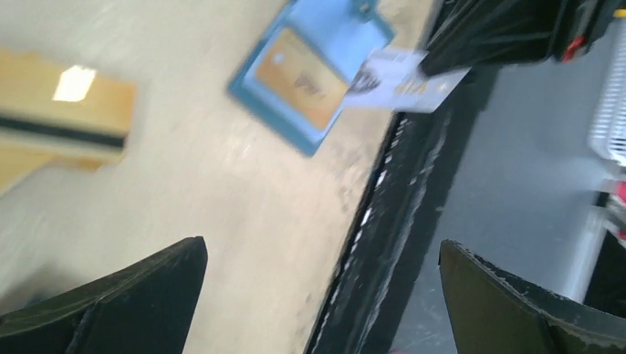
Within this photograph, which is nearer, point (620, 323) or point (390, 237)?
point (620, 323)

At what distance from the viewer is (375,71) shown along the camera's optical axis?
0.841 feet

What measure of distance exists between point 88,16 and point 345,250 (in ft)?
1.01

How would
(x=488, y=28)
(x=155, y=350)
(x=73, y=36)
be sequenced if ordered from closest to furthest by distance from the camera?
(x=155, y=350) → (x=488, y=28) → (x=73, y=36)

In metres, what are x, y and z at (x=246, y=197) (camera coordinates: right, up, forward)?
(-0.059, -0.019, 0.361)

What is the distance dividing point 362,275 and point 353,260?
0.02 meters

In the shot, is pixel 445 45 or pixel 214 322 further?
pixel 214 322

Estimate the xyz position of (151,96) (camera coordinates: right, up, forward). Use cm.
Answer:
(-12.4, 6.2, 31.2)

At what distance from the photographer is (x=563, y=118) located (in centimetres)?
61.1

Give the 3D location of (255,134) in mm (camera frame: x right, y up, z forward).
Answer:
(-51, 38, 359)

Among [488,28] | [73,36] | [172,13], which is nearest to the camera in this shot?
[488,28]

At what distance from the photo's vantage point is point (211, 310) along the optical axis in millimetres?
358

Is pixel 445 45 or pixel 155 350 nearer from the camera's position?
pixel 155 350

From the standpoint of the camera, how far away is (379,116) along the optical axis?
428mm

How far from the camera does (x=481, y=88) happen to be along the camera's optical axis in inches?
19.56

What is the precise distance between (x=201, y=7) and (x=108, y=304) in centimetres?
28.9

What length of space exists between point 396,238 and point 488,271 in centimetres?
35.8

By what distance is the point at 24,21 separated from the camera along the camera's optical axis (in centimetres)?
26.9

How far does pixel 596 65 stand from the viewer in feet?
2.12

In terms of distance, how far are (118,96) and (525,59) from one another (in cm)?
27.2

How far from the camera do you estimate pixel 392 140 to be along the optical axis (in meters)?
0.44

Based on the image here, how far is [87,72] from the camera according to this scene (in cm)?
26.7

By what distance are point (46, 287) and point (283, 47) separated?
0.26m
